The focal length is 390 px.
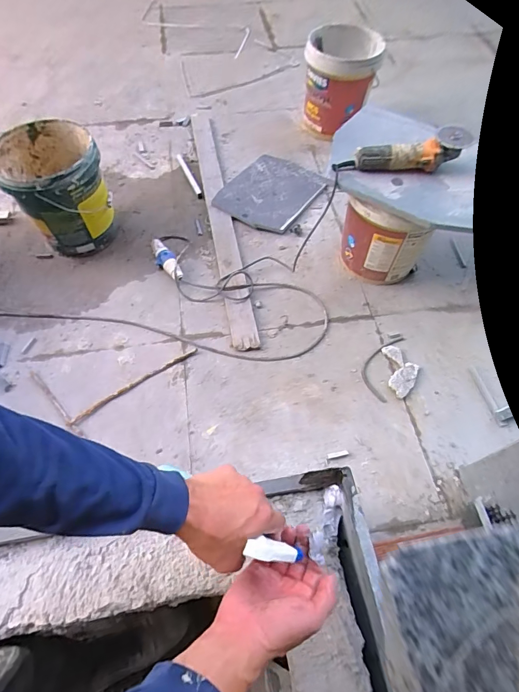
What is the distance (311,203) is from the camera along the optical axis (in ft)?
4.958

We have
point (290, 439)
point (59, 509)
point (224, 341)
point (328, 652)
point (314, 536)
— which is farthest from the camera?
point (224, 341)

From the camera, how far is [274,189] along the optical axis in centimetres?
153.9

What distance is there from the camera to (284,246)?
143.4cm

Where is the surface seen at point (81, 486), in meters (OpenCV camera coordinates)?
(-0.145, 0.115, 0.320)

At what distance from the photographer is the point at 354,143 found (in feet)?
3.999

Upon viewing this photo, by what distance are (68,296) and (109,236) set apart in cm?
27.5

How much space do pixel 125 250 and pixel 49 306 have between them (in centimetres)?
33.1

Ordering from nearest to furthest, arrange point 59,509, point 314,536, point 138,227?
point 59,509
point 314,536
point 138,227

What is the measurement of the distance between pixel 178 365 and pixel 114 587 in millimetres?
672

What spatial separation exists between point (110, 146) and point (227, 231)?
2.728ft

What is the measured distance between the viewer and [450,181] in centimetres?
107.3

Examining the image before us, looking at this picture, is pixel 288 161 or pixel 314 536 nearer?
pixel 314 536

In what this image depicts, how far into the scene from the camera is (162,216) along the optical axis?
1.527 metres

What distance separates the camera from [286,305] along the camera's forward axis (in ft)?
4.278

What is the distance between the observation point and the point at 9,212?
1532mm

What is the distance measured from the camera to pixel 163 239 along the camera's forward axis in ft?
4.781

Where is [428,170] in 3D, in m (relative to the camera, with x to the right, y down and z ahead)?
(0.463, -0.480, 1.074)

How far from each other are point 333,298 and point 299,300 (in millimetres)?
113

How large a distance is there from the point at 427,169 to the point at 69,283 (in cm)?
118.4

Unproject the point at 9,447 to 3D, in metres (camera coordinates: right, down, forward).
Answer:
(-0.183, 0.074, 0.286)

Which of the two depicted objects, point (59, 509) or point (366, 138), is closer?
point (59, 509)

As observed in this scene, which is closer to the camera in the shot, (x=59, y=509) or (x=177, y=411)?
(x=59, y=509)
